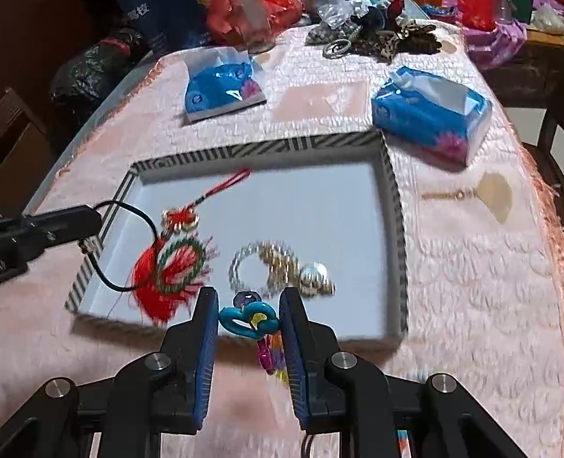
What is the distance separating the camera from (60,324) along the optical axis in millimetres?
320

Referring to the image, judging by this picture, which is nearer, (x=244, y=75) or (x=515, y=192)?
(x=515, y=192)

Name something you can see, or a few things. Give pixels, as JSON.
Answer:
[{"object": "chain", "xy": [251, 317]}]

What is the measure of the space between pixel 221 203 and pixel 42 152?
84.0cm

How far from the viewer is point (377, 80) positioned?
0.47 meters

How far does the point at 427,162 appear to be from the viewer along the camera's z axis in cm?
34.8

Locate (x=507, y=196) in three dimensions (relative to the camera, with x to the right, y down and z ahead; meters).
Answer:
(0.243, -0.030, 0.293)

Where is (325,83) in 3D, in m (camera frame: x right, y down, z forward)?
(0.075, -0.234, 0.498)

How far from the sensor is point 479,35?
1.17 m

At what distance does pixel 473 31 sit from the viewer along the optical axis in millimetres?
1199

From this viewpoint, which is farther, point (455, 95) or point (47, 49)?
point (47, 49)

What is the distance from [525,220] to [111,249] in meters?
0.47

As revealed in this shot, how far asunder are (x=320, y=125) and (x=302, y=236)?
0.18 meters

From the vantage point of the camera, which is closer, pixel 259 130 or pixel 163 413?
pixel 163 413

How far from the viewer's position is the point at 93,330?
30.7 cm

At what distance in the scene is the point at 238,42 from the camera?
662 millimetres

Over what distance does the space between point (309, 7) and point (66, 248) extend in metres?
0.72

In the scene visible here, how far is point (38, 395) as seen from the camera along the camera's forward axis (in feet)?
0.18
